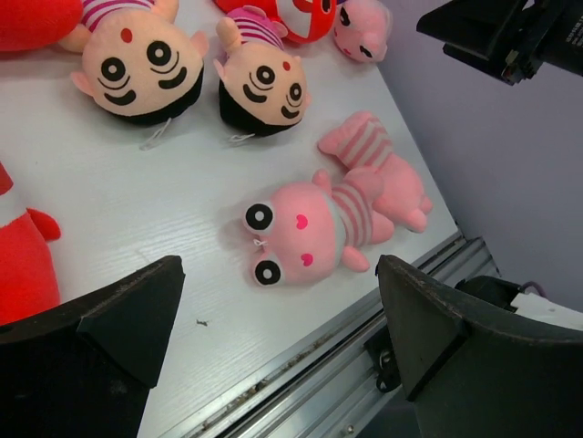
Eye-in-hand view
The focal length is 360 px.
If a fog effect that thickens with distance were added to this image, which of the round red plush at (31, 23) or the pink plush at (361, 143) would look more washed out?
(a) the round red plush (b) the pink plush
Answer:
b
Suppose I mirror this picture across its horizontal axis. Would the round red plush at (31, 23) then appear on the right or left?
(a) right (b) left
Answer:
b
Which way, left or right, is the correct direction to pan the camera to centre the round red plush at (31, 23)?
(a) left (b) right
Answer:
a
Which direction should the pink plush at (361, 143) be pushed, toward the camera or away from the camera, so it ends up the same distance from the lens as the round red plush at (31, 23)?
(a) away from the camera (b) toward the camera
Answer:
b
